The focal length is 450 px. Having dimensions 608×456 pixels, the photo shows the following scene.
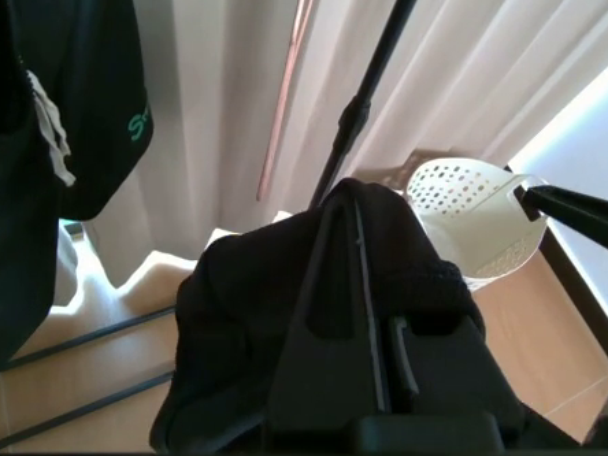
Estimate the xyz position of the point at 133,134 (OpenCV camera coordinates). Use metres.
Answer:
(-0.230, -0.127, 0.617)

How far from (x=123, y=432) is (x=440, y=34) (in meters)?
1.08

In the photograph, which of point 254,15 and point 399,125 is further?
point 399,125

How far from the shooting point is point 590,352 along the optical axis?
4.489ft

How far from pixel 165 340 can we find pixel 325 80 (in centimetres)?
76.4

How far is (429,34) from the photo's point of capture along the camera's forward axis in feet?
2.66

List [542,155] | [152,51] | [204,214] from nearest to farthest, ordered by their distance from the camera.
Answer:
1. [152,51]
2. [204,214]
3. [542,155]

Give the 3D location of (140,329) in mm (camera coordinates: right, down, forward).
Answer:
(-414, 256, 1161)

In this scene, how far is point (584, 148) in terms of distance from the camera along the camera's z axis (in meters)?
1.29

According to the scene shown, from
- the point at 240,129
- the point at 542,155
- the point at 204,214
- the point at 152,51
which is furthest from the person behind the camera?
the point at 542,155

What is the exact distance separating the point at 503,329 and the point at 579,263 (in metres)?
0.34

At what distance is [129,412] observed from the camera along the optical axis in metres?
1.07

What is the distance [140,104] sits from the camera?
0.59 m

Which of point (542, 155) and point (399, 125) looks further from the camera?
point (542, 155)

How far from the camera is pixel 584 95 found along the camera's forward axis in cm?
124.9

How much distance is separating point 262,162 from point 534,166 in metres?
1.00

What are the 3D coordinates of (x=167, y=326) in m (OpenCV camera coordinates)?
(-0.352, 0.255, 1.183)

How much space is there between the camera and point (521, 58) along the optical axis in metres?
0.95

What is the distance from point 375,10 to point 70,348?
3.327 feet

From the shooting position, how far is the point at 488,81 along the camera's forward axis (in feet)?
3.26

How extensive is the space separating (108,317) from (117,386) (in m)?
0.18

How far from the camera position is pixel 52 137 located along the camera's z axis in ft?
1.30

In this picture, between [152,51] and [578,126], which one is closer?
[152,51]
